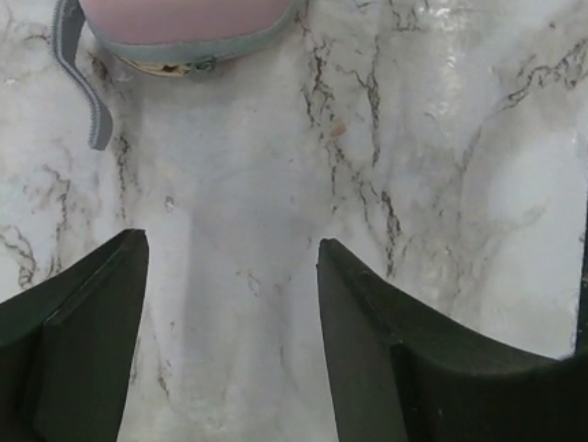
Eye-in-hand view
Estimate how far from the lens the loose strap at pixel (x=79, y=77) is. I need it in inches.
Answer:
7.7 inches
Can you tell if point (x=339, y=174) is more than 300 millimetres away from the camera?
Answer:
no
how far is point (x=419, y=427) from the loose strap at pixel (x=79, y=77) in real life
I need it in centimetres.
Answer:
18.0 centimetres
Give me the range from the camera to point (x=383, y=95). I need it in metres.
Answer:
0.197 metres
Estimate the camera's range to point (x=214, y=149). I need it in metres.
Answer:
0.198 metres
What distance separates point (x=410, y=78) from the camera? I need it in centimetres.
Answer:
19.7 centimetres
